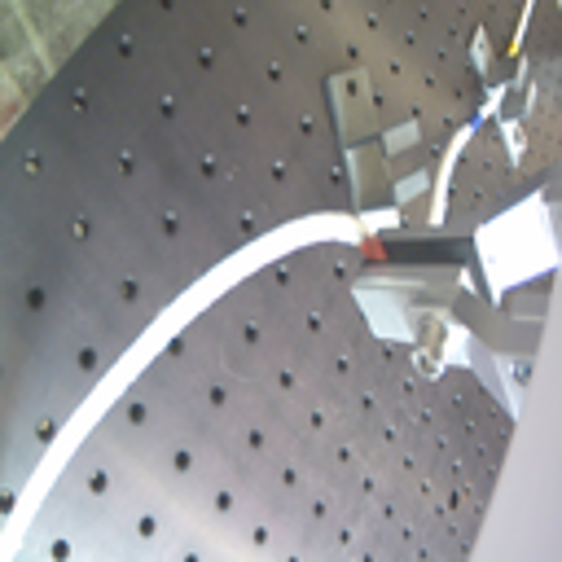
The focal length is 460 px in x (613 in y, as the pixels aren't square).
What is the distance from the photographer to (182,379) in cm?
17.2

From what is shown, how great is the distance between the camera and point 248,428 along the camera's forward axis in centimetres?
18.9

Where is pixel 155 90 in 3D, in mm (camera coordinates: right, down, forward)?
(-46, -55, 167)

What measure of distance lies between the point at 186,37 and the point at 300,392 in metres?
0.125

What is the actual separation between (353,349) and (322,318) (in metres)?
0.024

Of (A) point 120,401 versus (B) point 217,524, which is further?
(B) point 217,524

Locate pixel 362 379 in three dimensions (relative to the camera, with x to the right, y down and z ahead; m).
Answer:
(0.043, 0.038, 0.229)

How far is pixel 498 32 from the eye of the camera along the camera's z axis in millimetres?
334

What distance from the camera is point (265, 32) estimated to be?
0.198 meters

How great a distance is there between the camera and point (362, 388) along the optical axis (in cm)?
22.9

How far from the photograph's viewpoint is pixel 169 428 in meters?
0.168

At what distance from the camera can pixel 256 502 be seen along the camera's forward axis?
0.190 meters

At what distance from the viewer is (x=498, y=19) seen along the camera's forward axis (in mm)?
336

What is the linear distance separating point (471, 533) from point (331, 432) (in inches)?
6.34

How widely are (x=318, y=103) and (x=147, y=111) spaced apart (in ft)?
0.285

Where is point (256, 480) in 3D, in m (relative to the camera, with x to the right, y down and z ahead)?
(-0.009, 0.065, 0.191)

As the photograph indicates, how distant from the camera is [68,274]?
5.81 inches

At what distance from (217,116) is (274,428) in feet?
0.335

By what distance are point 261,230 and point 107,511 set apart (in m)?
0.105

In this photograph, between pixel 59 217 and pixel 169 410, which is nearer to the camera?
pixel 59 217

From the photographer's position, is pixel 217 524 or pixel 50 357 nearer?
pixel 50 357
